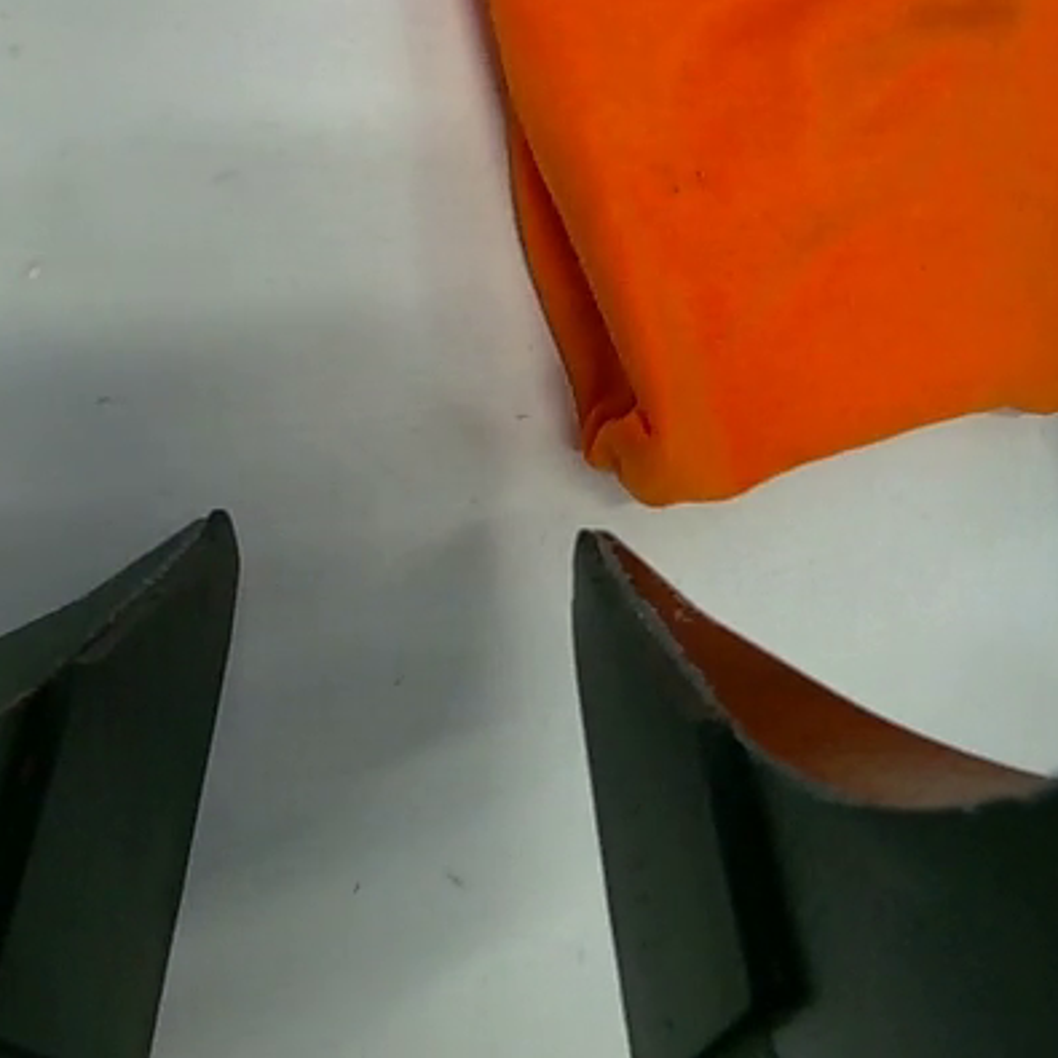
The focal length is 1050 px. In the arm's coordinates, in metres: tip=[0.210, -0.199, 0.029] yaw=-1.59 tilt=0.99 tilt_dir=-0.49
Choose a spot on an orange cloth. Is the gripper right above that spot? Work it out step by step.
Orange cloth: at (831, 28)
Spot straight below the gripper: (329, 530)
Offset right in the picture ≈ 0.094 m
Offset up in the picture ≈ 0.091 m
Picture right, in the arm's axes = (cos(yaw), sin(yaw)) = (cos(-1.59), sin(-1.59)) = (-0.019, -1.000)
Picture up, in the arm's axes = (-sin(yaw), cos(yaw)) = (1.000, -0.019)
Move = offset right · picture right + offset up · picture up = 0.094 · (-0.019, -1.000) + 0.091 · (1.000, -0.019) = (0.089, -0.096) m
New position = tip + move = (0.210, -0.199) + (0.089, -0.096) = (0.299, -0.295) m
Length of the move = √(0.089² + (-0.096)²) = 0.131 m
Lined up (within 0.02 m)? 0.131 ≥ 0.02, so no
